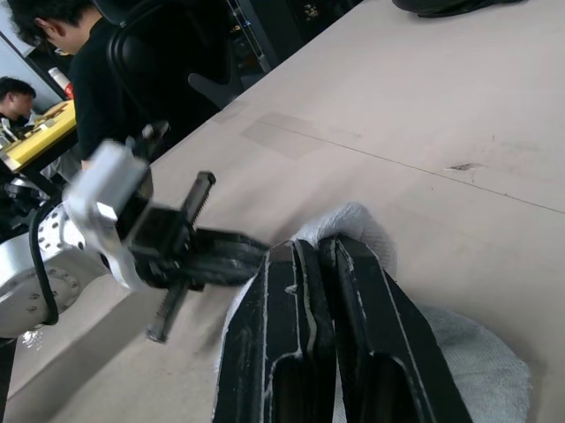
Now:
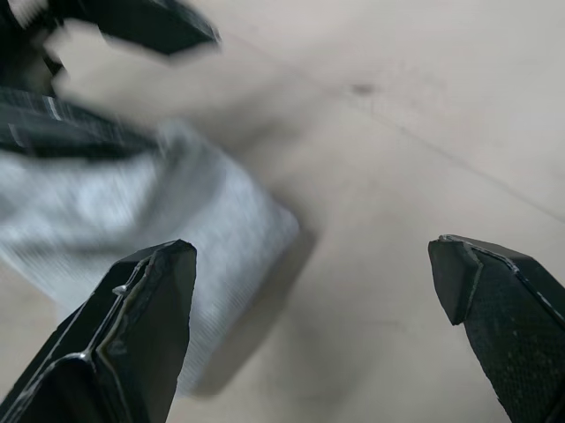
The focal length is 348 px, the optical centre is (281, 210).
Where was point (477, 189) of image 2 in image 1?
out of view
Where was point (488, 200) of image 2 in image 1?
out of view
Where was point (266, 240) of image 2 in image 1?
hidden
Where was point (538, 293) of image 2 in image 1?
on the gripper
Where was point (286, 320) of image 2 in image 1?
hidden
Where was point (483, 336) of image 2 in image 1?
on the gripper
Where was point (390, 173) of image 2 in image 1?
[499, 231]
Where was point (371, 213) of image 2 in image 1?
[488, 267]
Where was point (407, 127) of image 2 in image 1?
[507, 190]
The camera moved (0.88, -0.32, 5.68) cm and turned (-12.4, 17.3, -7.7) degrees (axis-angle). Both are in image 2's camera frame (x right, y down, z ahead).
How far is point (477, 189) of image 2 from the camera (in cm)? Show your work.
Same point in image 1: out of view, so can't triangulate
Estimated depth ≈ 15.2 cm
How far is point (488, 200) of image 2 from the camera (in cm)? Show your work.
Same point in image 1: out of view, so can't triangulate
Estimated depth ≈ 14.8 cm
